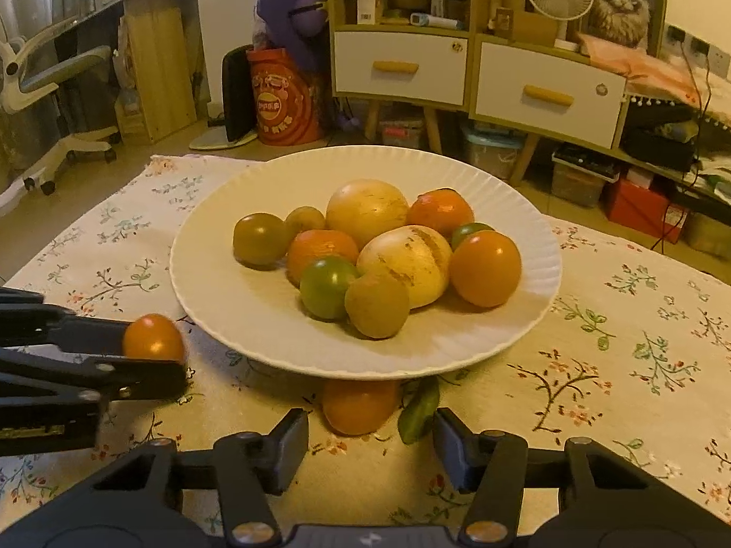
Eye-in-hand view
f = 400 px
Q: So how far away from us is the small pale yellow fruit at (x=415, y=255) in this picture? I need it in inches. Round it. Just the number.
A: 7
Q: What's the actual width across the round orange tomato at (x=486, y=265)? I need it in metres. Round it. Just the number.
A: 0.03
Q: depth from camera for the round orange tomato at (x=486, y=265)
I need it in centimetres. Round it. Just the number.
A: 16
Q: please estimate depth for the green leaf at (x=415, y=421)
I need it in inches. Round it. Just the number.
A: 6
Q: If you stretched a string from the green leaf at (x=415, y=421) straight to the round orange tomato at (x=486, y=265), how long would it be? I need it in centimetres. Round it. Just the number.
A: 7
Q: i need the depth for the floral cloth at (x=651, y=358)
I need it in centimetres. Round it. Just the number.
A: 18
